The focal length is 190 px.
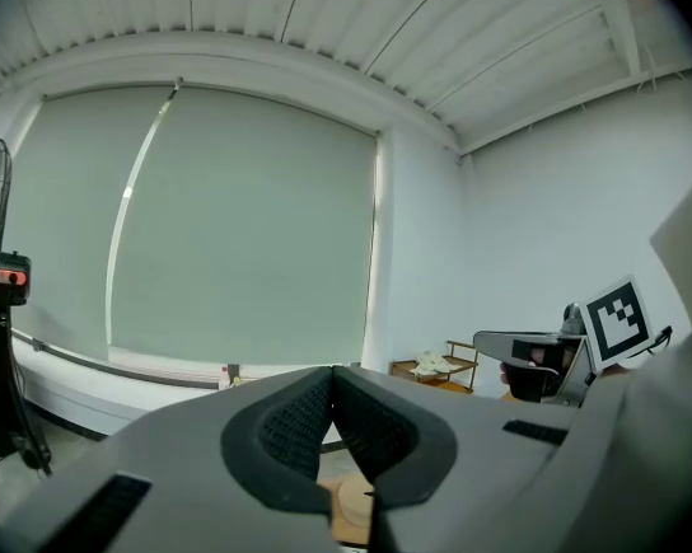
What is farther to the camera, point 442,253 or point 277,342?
point 442,253

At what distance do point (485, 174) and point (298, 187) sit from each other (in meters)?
2.235

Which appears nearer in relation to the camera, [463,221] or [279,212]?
[279,212]

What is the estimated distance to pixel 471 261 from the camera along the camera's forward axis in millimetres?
2075

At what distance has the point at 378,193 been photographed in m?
1.722

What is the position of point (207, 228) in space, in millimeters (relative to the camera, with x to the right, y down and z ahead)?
(-926, -325, 1094)

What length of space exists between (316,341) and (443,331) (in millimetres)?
1254

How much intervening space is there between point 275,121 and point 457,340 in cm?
278.5

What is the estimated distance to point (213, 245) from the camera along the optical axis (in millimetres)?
1111

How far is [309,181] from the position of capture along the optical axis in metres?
1.437

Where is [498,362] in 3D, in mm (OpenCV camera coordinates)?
(1584, 899, 1635)

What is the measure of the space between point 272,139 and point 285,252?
96.0cm

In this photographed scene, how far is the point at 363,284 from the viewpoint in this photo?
1640mm

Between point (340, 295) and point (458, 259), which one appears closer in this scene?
point (340, 295)

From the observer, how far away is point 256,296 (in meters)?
1.239

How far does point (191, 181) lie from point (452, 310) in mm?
2557

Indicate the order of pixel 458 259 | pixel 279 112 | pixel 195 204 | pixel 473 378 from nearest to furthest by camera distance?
pixel 195 204, pixel 279 112, pixel 473 378, pixel 458 259

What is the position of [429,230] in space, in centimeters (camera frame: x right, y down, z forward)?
(79.4, -43.1, 173.4)

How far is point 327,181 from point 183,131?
1249 mm

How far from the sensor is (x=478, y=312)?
1.927 metres

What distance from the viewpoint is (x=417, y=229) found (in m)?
1.655

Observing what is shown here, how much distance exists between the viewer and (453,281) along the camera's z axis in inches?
74.58

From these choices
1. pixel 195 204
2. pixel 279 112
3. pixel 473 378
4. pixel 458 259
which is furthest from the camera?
pixel 458 259
